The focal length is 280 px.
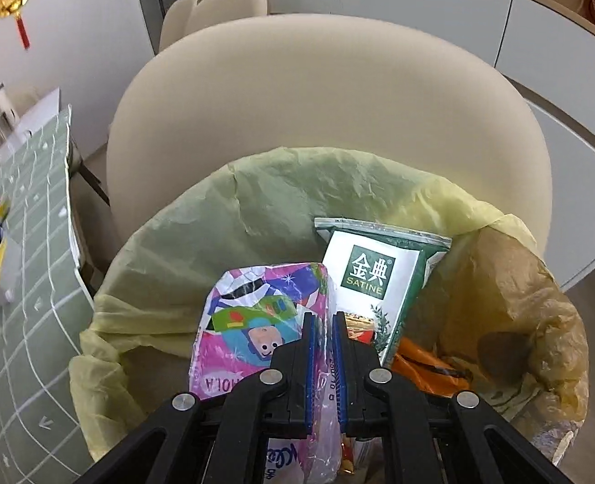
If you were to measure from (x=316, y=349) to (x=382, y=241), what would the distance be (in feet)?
0.26

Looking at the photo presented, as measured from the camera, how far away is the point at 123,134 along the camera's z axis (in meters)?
0.19

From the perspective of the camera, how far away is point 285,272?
0.470 ft

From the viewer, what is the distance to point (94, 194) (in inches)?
58.19

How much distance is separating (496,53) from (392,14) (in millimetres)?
235

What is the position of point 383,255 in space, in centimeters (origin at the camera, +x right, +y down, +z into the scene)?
(4.7, 0.8, 15.1)

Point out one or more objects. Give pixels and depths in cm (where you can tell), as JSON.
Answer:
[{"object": "orange wrapper", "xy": [426, 365], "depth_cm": 14.2}, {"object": "pink cartoon-print tissue pack", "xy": [258, 323], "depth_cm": 12.4}, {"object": "green-and-white Satine packet", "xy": [376, 273], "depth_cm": 14.9}, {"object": "green grid cloth", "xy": [25, 310]}, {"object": "yellow-green bag", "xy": [276, 200], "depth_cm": 17.3}]

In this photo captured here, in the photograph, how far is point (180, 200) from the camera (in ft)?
0.48

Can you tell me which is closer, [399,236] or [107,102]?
[399,236]

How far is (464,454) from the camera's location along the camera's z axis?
43 mm

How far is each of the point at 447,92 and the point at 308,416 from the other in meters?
0.17

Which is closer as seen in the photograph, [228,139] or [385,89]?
[385,89]

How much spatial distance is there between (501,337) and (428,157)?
111 mm

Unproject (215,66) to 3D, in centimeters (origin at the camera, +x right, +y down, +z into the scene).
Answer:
(-6.0, -12.1, 16.3)

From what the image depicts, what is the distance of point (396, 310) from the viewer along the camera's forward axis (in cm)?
13.8

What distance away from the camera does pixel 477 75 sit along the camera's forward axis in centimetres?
12.1

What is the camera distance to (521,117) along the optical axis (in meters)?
0.12

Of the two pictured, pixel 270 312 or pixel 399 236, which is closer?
pixel 270 312
